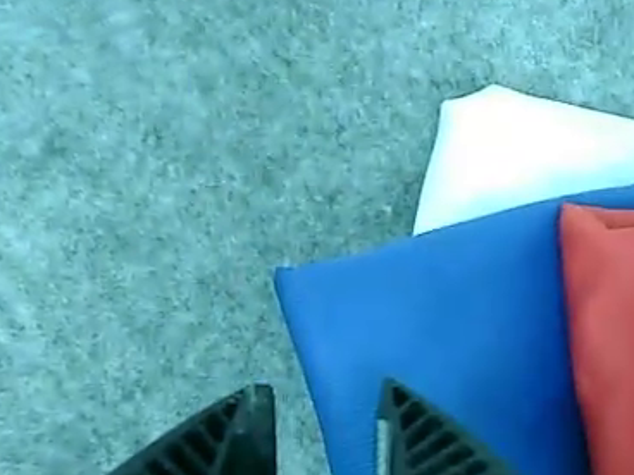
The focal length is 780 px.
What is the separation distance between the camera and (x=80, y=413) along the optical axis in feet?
0.593

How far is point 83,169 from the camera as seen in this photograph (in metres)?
0.191

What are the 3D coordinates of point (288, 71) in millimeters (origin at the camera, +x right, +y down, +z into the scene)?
(-8, -44, 208)

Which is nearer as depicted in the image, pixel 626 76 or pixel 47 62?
pixel 47 62

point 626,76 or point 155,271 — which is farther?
point 626,76

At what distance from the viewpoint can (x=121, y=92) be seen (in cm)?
19.6

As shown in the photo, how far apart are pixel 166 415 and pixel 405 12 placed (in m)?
0.126

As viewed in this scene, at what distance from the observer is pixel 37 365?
18.0cm

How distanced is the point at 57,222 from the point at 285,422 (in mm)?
73

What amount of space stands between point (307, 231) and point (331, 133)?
27 mm

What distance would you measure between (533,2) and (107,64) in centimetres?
12.2

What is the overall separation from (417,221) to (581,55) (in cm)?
7.5

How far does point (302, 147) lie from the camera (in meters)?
0.206

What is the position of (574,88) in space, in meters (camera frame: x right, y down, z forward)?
(0.074, -0.042, 0.229)

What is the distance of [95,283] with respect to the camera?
0.187 metres

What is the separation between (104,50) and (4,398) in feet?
0.286

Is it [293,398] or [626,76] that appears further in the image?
[626,76]

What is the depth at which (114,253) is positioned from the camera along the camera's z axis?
18.9 centimetres

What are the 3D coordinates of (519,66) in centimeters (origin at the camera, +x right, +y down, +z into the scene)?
(5.7, -4.8, 22.6)

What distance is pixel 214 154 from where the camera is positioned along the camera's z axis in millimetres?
200

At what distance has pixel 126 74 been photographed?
0.197 metres
